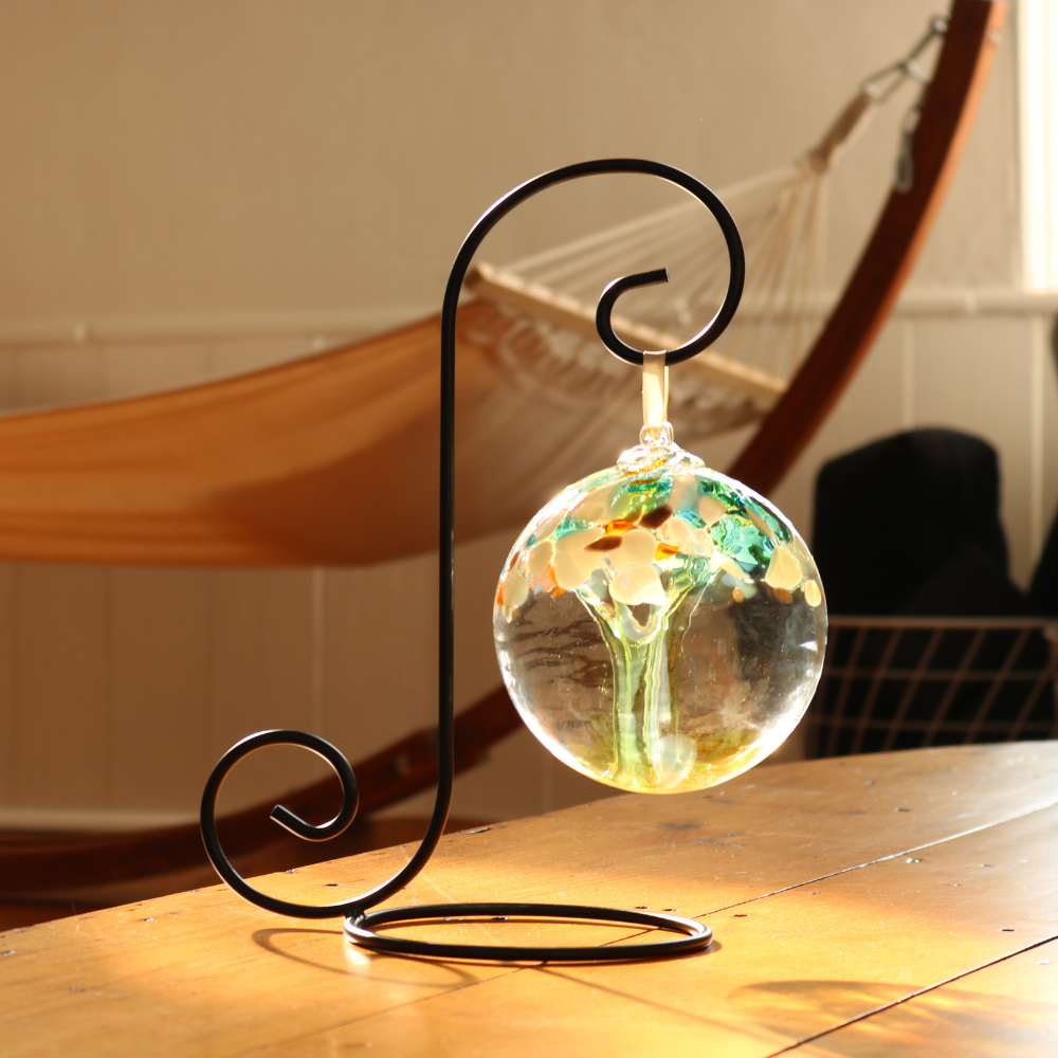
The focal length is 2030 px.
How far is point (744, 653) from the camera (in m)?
0.82
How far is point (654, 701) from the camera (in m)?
0.81
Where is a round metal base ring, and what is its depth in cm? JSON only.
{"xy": [532, 954], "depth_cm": 83.8}
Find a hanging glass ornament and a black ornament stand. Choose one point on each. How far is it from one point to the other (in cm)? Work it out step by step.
Hanging glass ornament: pixel (659, 620), depth ≈ 81.2 cm
Black ornament stand: pixel (342, 768), depth ≈ 89.1 cm
Gap in the image plane ≈ 15.1 cm
Depth gap = 89.1 - 81.2 = 7.9 cm
Straight-line distance = sqrt(gap in the image plane^2 + depth gap^2) = sqrt(15.1^2 + 7.9^2) = 17.0 cm
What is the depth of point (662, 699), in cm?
81.3
